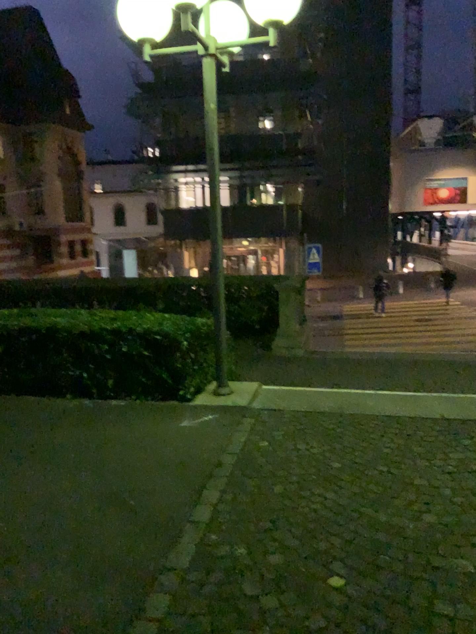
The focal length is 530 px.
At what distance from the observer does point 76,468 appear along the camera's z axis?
12.3 ft

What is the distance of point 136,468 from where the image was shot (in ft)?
12.2

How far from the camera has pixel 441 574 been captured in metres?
2.47

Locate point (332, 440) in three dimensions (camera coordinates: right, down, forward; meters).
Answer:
(0.74, 1.02, 4.11)

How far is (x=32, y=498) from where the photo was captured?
3332mm

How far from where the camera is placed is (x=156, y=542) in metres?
2.78

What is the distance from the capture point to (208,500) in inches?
127

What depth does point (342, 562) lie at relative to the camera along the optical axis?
8.46ft

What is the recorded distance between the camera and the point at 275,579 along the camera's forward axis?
8.07ft

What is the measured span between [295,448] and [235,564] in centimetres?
149

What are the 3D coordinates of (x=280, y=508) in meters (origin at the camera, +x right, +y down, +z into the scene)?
(0.25, 1.17, 3.12)

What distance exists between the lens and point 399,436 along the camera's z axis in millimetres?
4164

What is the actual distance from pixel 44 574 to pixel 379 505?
1.86 m

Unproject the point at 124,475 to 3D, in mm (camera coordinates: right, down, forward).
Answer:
(-767, 1125, 3590)

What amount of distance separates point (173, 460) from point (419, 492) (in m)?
1.67
